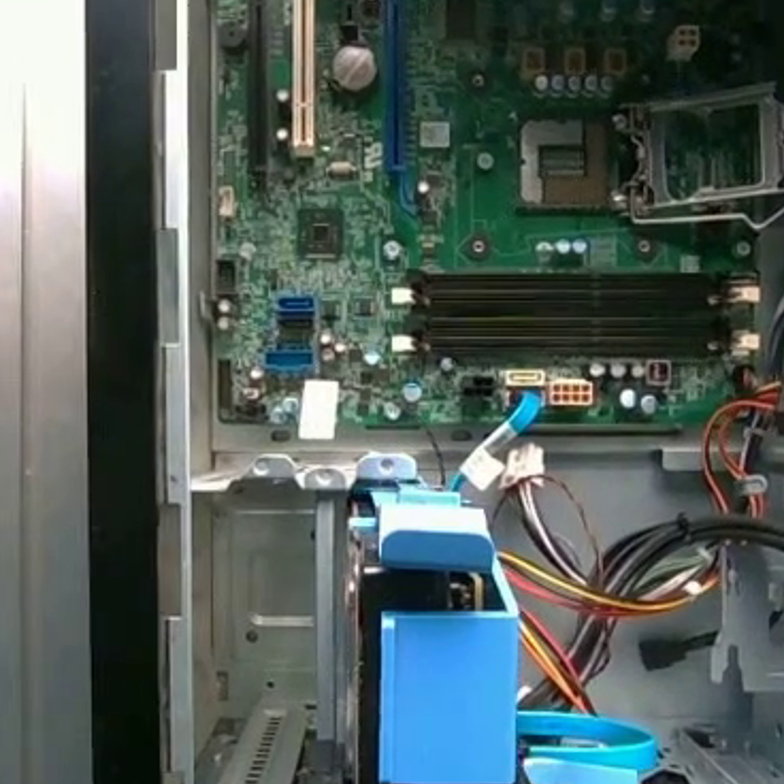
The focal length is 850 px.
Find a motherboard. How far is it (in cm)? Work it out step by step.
Position in the image: (508, 148)
Edges: (216, 181), (780, 181)
Size in the image = 780 - 216 = 564 px
Actual size: about 24.4 cm
Depth = focal length * actual size / size in the image = 850 * 24.4 / 564 = 36.8 cm
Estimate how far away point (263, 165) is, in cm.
37.1
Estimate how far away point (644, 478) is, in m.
0.391
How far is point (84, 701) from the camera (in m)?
0.408
